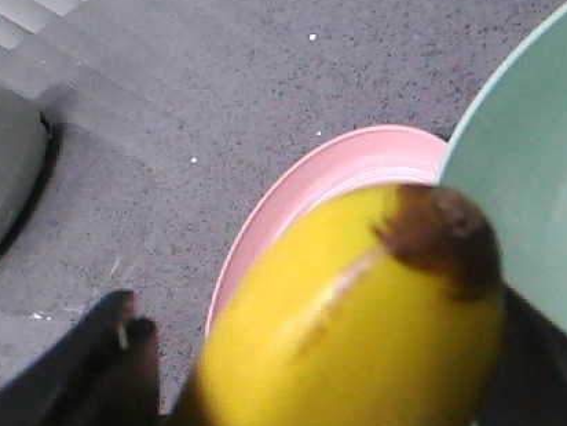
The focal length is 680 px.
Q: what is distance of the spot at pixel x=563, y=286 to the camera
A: 25.3 cm
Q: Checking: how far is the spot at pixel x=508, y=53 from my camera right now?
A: 36.9 cm
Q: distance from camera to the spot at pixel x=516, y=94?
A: 23.8 cm
